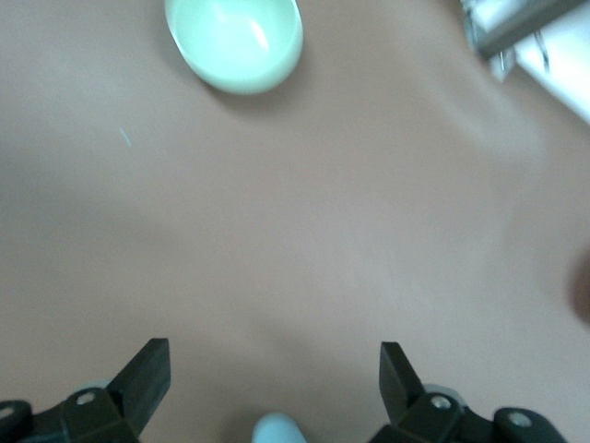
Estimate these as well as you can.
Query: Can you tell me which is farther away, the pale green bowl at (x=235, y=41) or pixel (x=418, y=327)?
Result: Pixel (x=418, y=327).
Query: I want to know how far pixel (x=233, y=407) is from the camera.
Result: 43.5 cm.
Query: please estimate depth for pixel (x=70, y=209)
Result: 39.3 cm.
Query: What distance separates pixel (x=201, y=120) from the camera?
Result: 41.5 cm.
